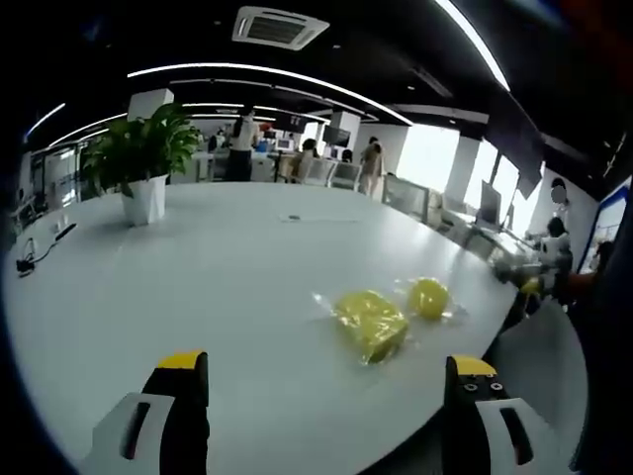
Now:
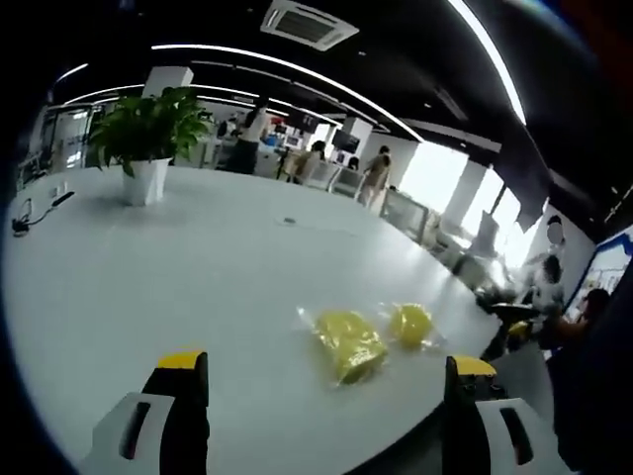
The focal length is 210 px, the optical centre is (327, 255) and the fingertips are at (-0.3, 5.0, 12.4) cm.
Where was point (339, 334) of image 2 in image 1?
[359, 313]
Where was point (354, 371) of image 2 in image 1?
[381, 348]
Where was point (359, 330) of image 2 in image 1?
[379, 307]
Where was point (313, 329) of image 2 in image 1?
[332, 312]
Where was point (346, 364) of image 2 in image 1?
[372, 341]
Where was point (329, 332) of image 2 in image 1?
[350, 313]
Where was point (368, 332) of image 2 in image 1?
[388, 308]
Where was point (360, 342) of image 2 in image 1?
[382, 319]
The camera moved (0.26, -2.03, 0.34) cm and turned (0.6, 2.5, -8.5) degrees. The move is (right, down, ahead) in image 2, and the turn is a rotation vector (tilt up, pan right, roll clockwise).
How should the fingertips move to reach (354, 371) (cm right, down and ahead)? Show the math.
Same point in image 1: (381, 348)
Lens distortion: too large to triangulate
Depth ≈ 23.4 cm
Right of the camera ≈ 3.5 cm
Down from the camera ≈ 14.5 cm
From the fingertips = (right, down, depth) − fingertips = (3.5, 14.5, 23.4) − (-0.3, 5.0, 12.4) = (3.8, 9.5, 11.0) cm
Between the fingers? no
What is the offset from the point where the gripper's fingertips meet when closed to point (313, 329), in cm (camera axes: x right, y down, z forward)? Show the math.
Same point in image 1: (332, 312)
Lens distortion: small
With the camera's turn undone = (332, 312) rotated by (-0.6, -2.5, 8.5) degrees = (314, 314)
Disparity in y = 314 − 329 = -15 px
Pixels from centre = 314 − 255 = 59 px
Depth = (focal length × move down − pixels from centre × move ahead) ÷ disparity = (210 × (-2.03) − 59 × 0.34) ÷ (-15) = (-426.3 − 20.06) ÷ (-15) = -446.36 ÷ (-15) = 29.8 cm
Right of the camera ≈ -2.1 cm
Down from the camera ≈ 10.8 cm
From the fingertips = (right, down, depth) − fingertips = (-2.1, 10.8, 29.8) − (-0.3, 5.0, 12.4) = (-1.8, 5.8, 17.4) cm
Between the fingers? no
